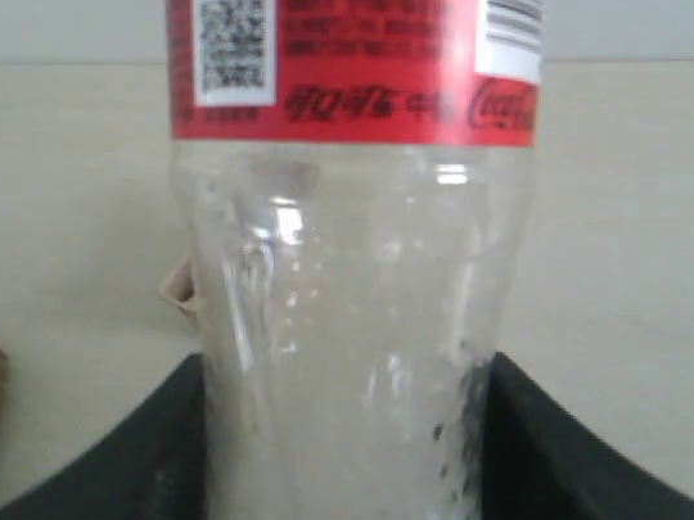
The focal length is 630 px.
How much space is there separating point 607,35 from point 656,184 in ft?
0.427

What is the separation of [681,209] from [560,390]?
158mm

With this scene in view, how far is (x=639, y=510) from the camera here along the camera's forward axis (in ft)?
0.231

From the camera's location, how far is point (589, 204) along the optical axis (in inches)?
17.22

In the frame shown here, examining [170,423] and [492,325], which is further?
[492,325]

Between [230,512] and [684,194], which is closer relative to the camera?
[230,512]

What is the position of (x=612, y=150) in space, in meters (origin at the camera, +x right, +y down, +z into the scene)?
(0.193, -0.080, 0.459)

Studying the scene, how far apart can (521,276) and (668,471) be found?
136 mm

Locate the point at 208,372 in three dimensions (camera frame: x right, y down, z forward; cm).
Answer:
(-2.3, 1.9, 10.5)

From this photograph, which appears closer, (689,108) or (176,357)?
(176,357)

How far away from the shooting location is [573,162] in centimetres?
45.8

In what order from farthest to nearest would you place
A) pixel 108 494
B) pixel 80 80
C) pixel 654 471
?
pixel 80 80, pixel 654 471, pixel 108 494

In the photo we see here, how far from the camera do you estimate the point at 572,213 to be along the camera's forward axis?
0.435 meters

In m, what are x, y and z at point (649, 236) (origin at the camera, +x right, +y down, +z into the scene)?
(0.199, -0.015, 0.419)

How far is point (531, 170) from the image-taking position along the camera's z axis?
44.8cm

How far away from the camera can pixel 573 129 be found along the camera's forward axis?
1.556 ft

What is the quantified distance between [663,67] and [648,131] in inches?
2.81

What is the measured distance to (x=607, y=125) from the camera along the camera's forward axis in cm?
47.2

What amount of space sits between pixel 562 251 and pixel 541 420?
350 mm

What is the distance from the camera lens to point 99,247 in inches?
18.62

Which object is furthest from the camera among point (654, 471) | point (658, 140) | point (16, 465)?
point (658, 140)

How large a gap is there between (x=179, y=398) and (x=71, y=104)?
541mm

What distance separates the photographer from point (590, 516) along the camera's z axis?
0.227 feet
